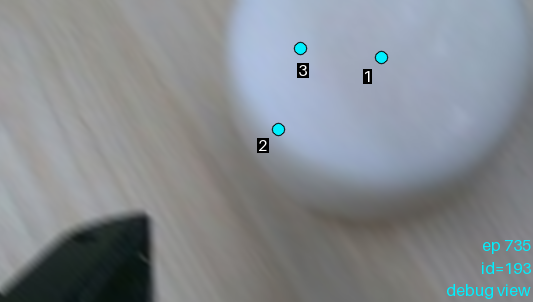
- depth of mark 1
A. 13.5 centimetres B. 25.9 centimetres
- A. 13.5 centimetres
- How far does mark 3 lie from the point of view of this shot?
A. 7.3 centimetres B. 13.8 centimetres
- B. 13.8 centimetres
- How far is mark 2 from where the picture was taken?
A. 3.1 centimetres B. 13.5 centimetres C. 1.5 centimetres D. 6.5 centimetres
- B. 13.5 centimetres
